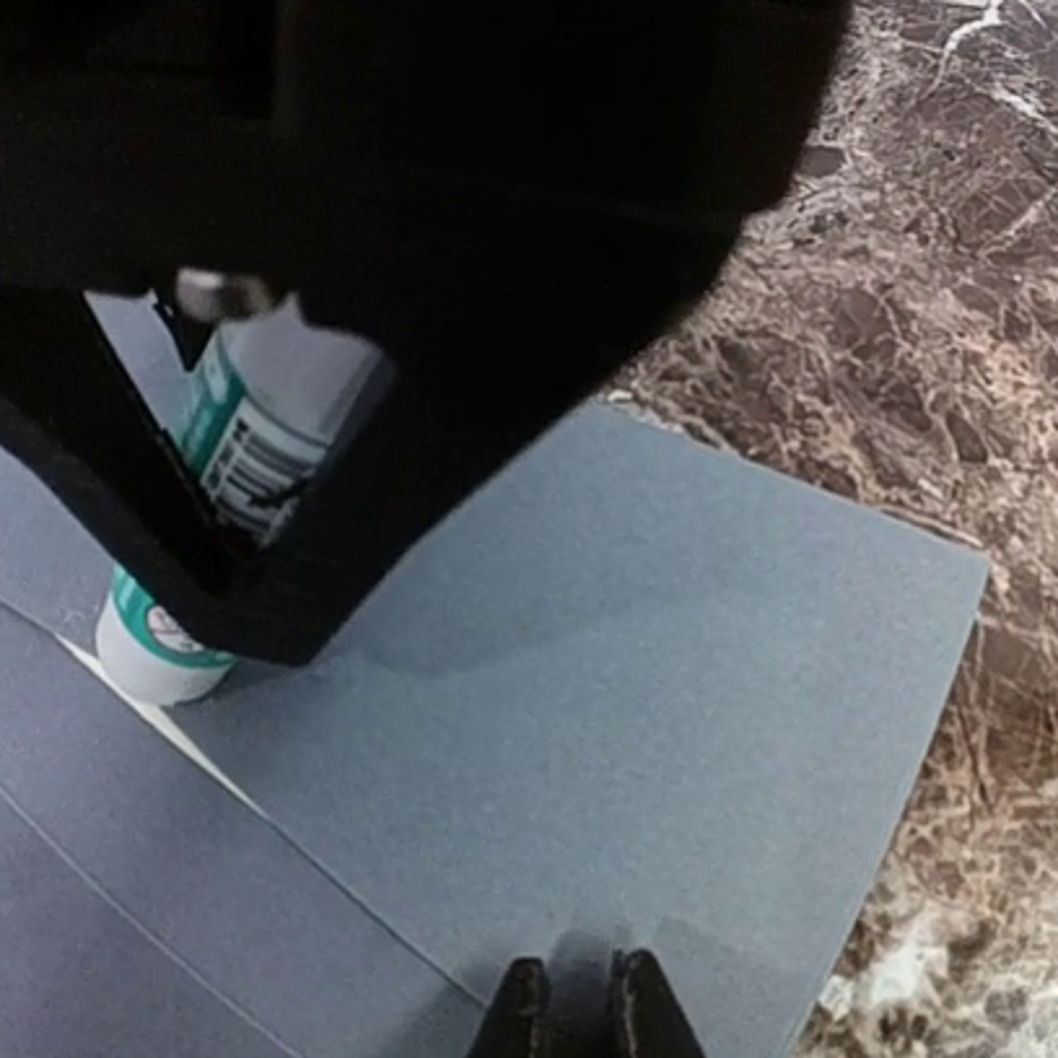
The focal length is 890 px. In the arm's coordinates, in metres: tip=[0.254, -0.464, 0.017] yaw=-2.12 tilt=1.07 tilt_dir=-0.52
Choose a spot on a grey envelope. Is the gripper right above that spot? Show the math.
Grey envelope: at (628, 714)
Spot straight below the gripper: (589, 989)
Error right in the image ≈ 0.006 m
Error up in the image ≈ 0.036 m
Image right, in the arm's axes = (cos(yaw), sin(yaw)) = (cos(-2.12), sin(-2.12)) = (-0.522, -0.853)
Image up, in the arm's axes = (-sin(yaw), cos(yaw)) = (0.853, -0.522)
Move = error right × image right + error up × image up = 0.006 × (-0.522, -0.853) + 0.036 × (0.853, -0.522) = (0.028, -0.024) m
New position = tip + move = (0.254, -0.464) + (0.028, -0.024) = (0.282, -0.488) m
Length of the move = √(0.028² + (-0.024)²) = 0.037 m
Lined up (within 0.02 m)? 0.037 ≥ 0.02, so no
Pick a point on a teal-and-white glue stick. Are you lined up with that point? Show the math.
Teal-and-white glue stick: at (278, 385)
Spot straight below the gripper: (589, 989)
Error right in the image ≈ -0.020 m
Error up in the image ≈ 0.037 m
Image right, in the arm's axes = (cos(yaw), sin(yaw)) = (cos(-2.12), sin(-2.12)) = (-0.522, -0.853)
Image up, in the arm's axes = (-sin(yaw), cos(yaw)) = (0.853, -0.522)
Move = error right × image right + error up × image up = -0.020 × (-0.522, -0.853) + 0.037 × (0.853, -0.522) = (0.042, -0.002) m
New position = tip + move = (0.254, -0.464) + (0.042, -0.002) = (0.296, -0.466) m
Length of the move = √(0.042² + (-0.002)²) = 0.042 m
Lined up (within 0.02 m)? 0.042 ≥ 0.02, so no
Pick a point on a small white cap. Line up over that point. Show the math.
Small white cap: at (162, 683)
Spot straight below the gripper: (589, 989)
Error right in the image ≈ -0.060 m
Error up in the image ≈ 0.039 m
Image right, in the arm's axes = (cos(yaw), sin(yaw)) = (cos(-2.12), sin(-2.12)) = (-0.522, -0.853)
Image up, in the arm's axes = (-sin(yaw), cos(yaw)) = (0.853, -0.522)
Move = error right × image right + error up × image up = -0.060 × (-0.522, -0.853) + 0.039 × (0.853, -0.522) = (0.065, 0.031) m
New position = tip + move = (0.254, -0.464) + (0.065, 0.031) = (0.319, -0.433) m
Length of the move = √(0.065² + 0.031²) = 0.072 m
Lined up already (within 0.02 m)? 0.072 ≥ 0.02, so no
